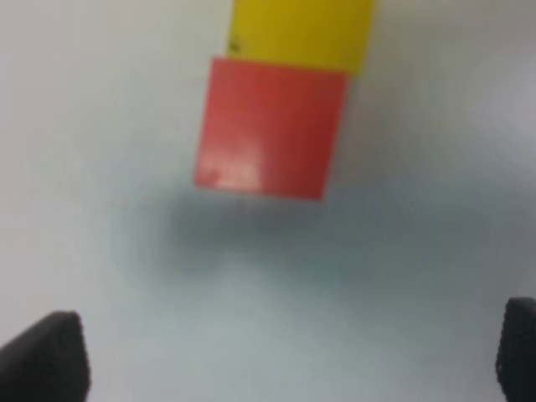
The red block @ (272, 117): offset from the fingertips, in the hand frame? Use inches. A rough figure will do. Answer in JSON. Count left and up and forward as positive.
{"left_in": 0, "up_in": 2, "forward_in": 2}
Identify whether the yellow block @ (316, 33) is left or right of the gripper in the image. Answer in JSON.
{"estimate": "right"}
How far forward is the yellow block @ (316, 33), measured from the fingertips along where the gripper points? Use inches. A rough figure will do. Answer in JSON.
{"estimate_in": 2}
